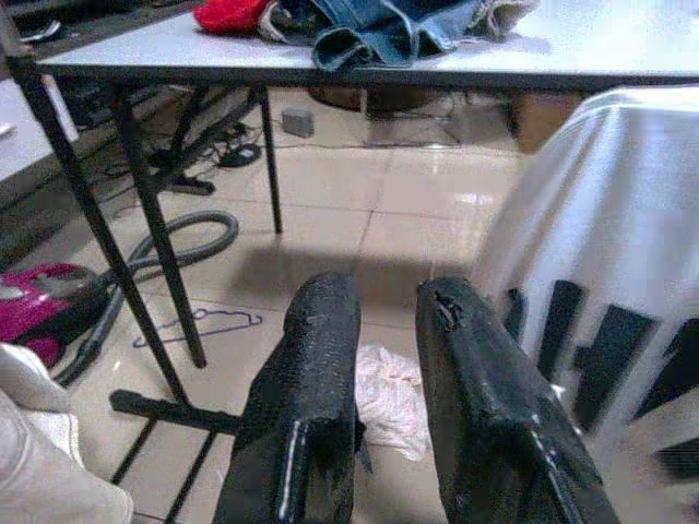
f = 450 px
> How far away from the viewer does the surface at (140, 396) sit? Use a full sentence.
By my estimate, the surface at (140, 396) is 102.0 cm from the camera.
> Note to self: check how much farther the magenta vacuum cleaner at pixel (38, 310) is from the camera than the crumpled pale cloth at pixel (387, 397). Use a full sentence.
Depth-wise, the magenta vacuum cleaner at pixel (38, 310) exceeds the crumpled pale cloth at pixel (387, 397) by 16.2 cm.
> Is the camera more than 10 cm away from the surface at (580, 218)? (yes/no)
yes
> Can you tell me which is farther away, the surface at (56, 49) or the surface at (596, 180)? Use a full sentence.
Between the surface at (596, 180) and the surface at (56, 49), the one that lies farther from the camera is the surface at (56, 49).
> Tell me how far into the scene the surface at (582, 287) sits, measured from the camera. Use a full sentence.
From the viewpoint of this photo, the surface at (582, 287) is 28.6 cm away.
> Please give distance of the crumpled pale cloth at pixel (387, 397) from the magenta vacuum cleaner at pixel (38, 310). Use a full sentence.
The 3D distance between the crumpled pale cloth at pixel (387, 397) and the magenta vacuum cleaner at pixel (38, 310) comes to 88.8 cm.
> How far from the camera would you say the surface at (191, 496) is? Use a full sentence.
Relative to the camera, the surface at (191, 496) sits at a depth of 85.6 cm.
> Tell me if the surface at (615, 296) is nearer to the camera than 19 cm. (yes/no)
no
